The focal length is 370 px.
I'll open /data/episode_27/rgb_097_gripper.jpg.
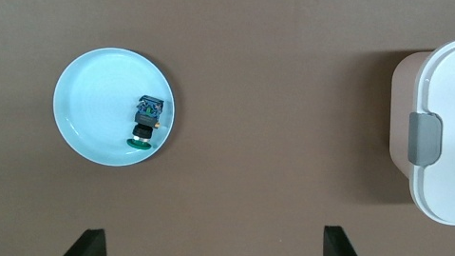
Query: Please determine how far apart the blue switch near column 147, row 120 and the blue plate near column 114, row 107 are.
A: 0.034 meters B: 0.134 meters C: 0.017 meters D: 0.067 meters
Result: D
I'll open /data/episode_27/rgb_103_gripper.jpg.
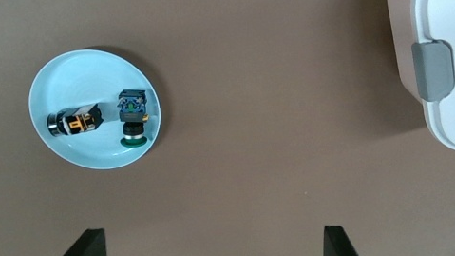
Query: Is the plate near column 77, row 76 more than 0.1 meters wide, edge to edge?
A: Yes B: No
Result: A
